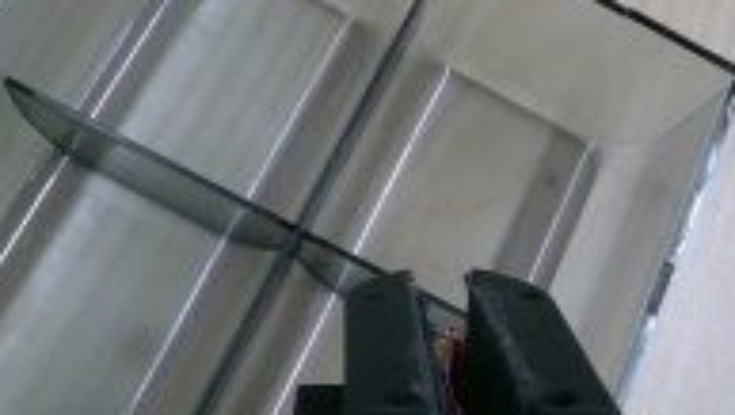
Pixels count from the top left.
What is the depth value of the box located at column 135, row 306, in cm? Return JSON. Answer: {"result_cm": 16.7}
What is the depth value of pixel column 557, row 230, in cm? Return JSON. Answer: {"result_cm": 18.9}
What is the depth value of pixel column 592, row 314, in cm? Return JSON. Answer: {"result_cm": 17.8}
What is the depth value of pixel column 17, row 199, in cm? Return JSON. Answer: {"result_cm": 16.9}
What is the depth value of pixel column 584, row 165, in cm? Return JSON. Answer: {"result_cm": 19.5}
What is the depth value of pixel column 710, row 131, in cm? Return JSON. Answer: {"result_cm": 15.3}
